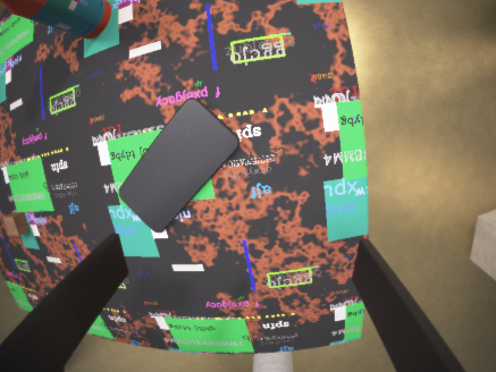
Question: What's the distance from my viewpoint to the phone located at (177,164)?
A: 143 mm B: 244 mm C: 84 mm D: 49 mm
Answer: B: 244 mm

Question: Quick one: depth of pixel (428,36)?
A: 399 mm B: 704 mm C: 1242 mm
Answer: B: 704 mm

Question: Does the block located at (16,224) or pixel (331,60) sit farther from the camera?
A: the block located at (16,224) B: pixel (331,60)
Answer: A: the block located at (16,224)

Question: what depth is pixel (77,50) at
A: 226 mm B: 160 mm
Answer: A: 226 mm

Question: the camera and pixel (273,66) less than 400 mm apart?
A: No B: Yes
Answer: B: Yes

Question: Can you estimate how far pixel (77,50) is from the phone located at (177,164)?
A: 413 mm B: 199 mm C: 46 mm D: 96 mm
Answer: B: 199 mm

